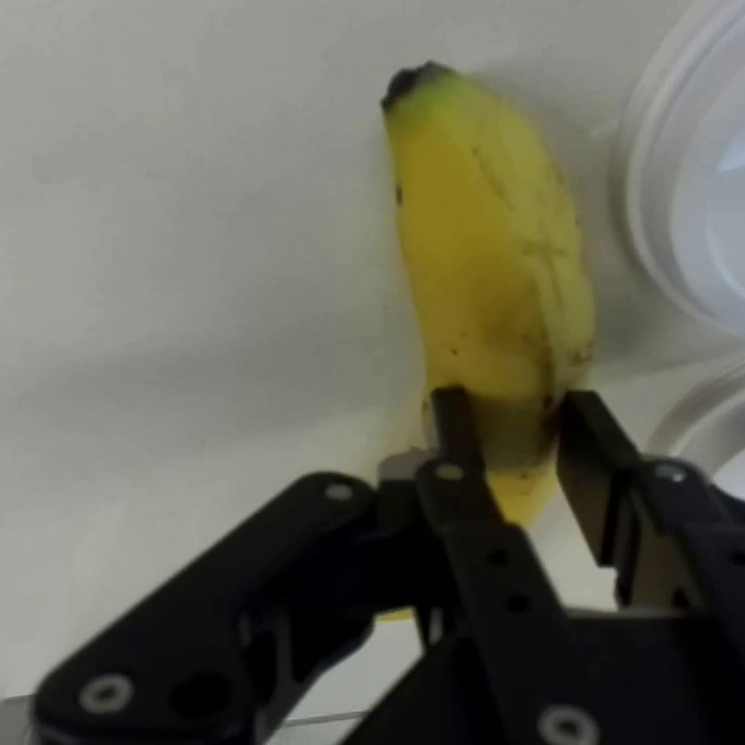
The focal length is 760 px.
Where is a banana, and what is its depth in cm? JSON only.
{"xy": [486, 210], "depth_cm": 14.4}
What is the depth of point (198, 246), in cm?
18.1
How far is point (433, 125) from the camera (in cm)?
14.2
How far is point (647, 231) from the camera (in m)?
0.163
